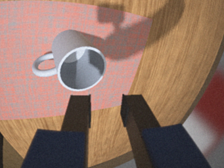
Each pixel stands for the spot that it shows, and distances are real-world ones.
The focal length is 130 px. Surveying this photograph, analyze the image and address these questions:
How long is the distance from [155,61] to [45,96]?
0.318m

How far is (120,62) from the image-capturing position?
12.49 inches

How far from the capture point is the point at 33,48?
0.198 metres

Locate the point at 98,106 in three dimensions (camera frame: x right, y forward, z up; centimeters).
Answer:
(-3.7, 37.8, -6.6)

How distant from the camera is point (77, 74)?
219 millimetres

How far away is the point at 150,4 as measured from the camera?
25.8 cm

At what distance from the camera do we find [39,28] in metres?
0.184

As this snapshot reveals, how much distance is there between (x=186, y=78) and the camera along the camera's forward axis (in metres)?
0.590

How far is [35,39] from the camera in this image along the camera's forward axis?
191 mm

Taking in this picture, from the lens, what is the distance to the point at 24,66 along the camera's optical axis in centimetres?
20.8

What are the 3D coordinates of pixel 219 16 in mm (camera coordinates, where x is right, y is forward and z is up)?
(567, 459, 324)

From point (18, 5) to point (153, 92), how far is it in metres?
0.485
